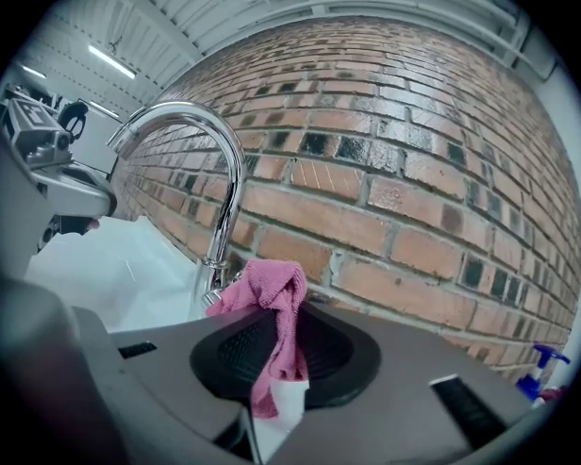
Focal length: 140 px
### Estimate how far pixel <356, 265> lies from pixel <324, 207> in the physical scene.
~9.2 centimeters

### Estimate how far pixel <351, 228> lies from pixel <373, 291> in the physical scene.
~9.1 centimeters

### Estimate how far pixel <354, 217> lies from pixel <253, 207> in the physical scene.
~16.5 centimeters

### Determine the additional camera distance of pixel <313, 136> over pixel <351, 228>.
~3.6 centimeters

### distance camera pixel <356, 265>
~18.0 centimeters

